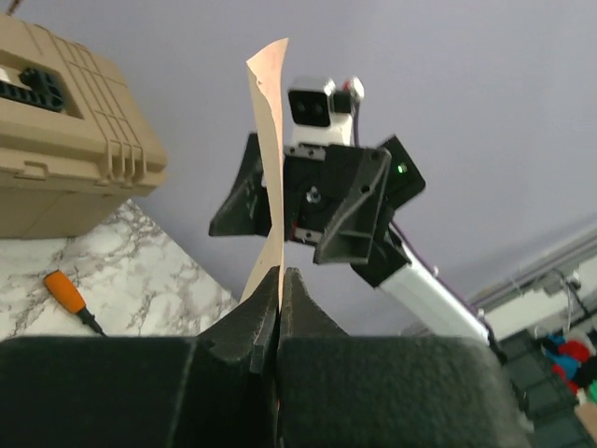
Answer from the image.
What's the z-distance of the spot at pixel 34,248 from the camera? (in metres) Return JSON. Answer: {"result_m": 0.531}
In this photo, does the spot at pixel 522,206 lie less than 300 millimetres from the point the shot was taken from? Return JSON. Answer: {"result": false}
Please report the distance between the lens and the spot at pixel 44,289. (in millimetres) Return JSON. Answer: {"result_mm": 507}
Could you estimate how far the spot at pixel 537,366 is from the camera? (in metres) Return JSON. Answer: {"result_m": 2.285}
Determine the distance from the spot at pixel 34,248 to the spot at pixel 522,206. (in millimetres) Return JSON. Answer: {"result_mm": 866}
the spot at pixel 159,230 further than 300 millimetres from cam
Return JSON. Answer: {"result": true}
